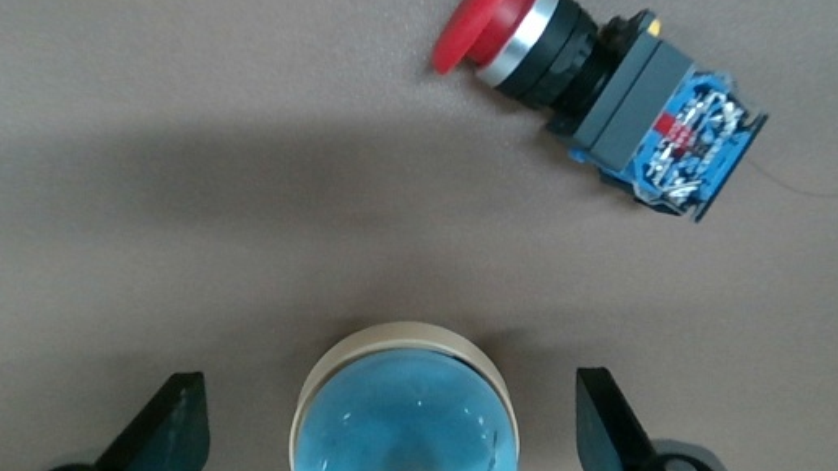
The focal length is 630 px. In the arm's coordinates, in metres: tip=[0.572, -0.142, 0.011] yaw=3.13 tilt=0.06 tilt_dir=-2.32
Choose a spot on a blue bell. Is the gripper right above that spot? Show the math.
Blue bell: at (405, 452)
Going straight down, the gripper lands at: (390, 382)
Offset right in the picture: about 0.004 m
Offset up in the picture: about -0.011 m
Picture right, in the arm's axes = (cos(yaw), sin(yaw)) = (cos(3.13), sin(3.13)) = (-1.000, 0.012)
Picture up, in the arm's axes = (-sin(yaw), cos(yaw)) = (-0.012, -1.000)
Move = offset right * picture right + offset up * picture up = 0.004 * (-1.000, 0.012) + (-0.011) * (-0.012, -1.000) = (-0.004, 0.011) m
New position = tip + move = (0.572, -0.142) + (-0.004, 0.011) = (0.568, -0.131) m
Length of the move = sqrt((-0.004)^2 + 0.011^2) = 0.012 m
Lined up (within 0.02 m)? 0.012 < 0.02, so yes
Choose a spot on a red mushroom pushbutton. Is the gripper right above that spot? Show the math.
Red mushroom pushbutton: at (591, 78)
Going straight down, the gripper lands at: (390, 382)
Offset right in the picture: about 0.050 m
Offset up in the picture: about 0.078 m
Picture right, in the arm's axes = (cos(yaw), sin(yaw)) = (cos(3.13), sin(3.13)) = (-1.000, 0.012)
Picture up, in the arm's axes = (-sin(yaw), cos(yaw)) = (-0.012, -1.000)
Move = offset right * picture right + offset up * picture up = 0.050 * (-1.000, 0.012) + 0.078 * (-0.012, -1.000) = (-0.051, -0.077) m
New position = tip + move = (0.572, -0.142) + (-0.051, -0.077) = (0.521, -0.219) m
Length of the move = sqrt((-0.051)^2 + (-0.077)^2) = 0.092 m
Lined up (within 0.02 m)? 0.092 >= 0.02, so no
